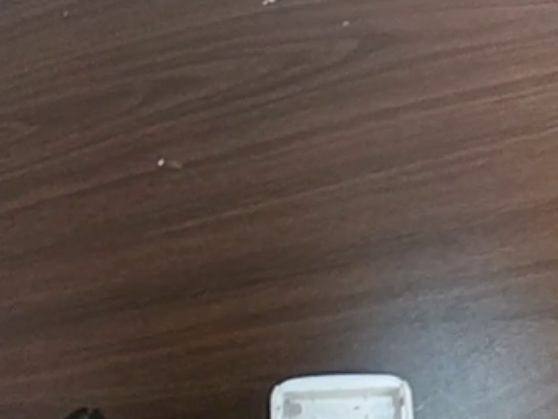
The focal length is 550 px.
Operator: Which of these two is further from the camera: the spot at pixel (433, 336), the spot at pixel (4, 54)?
Robot: The spot at pixel (4, 54)
Operator: Which of these two is further from the camera: the spot at pixel (398, 322), the spot at pixel (505, 111)?
Robot: The spot at pixel (505, 111)
Operator: please estimate depth for the spot at pixel (420, 142)
Robot: ~27.5 centimeters
